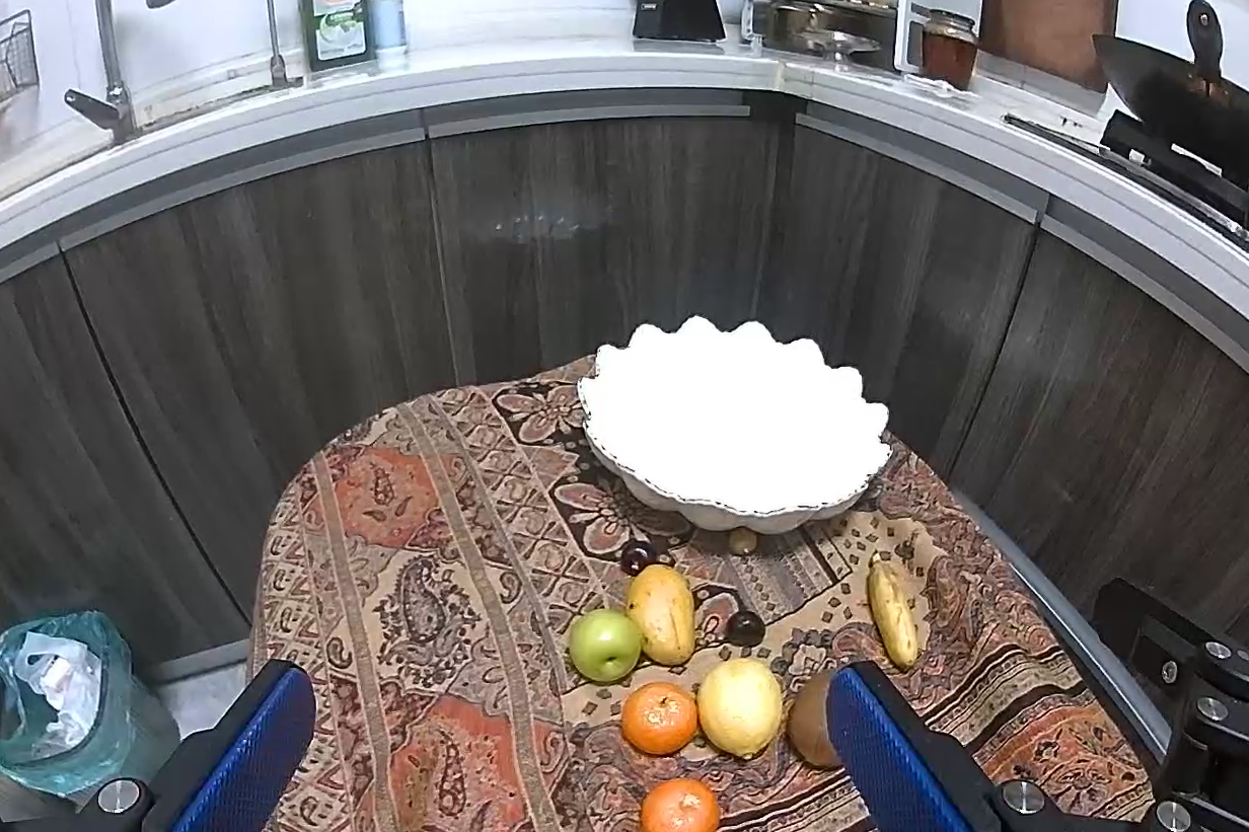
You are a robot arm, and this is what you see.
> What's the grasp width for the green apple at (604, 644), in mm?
It measures about 51 mm.
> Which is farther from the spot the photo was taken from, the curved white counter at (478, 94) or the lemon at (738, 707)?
Farther: the curved white counter
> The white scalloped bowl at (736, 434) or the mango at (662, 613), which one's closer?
Closer: the mango
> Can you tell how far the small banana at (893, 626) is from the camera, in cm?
Somewhere near 40.8 cm.
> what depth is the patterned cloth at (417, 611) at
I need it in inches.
It's about 17.8 in away.
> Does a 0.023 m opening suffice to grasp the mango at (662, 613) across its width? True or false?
false
